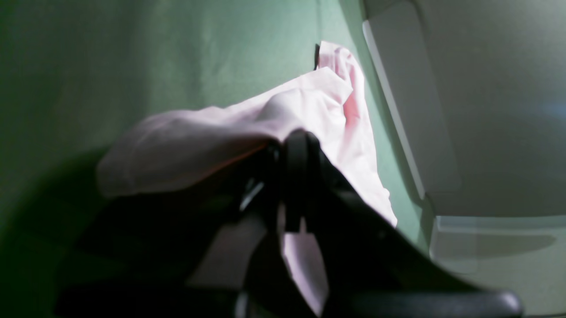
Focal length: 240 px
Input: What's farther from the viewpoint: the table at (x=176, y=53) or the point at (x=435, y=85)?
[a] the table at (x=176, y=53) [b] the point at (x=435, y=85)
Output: b
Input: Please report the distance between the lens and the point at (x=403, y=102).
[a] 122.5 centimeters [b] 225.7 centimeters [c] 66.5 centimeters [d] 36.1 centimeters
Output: c
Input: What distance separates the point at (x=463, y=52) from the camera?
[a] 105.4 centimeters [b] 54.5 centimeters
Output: b
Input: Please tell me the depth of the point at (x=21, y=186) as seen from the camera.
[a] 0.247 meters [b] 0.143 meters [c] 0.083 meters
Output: b
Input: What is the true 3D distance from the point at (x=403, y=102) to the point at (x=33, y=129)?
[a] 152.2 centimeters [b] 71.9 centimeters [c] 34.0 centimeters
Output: b
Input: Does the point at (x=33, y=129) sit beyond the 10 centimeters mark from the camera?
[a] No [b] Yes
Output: b
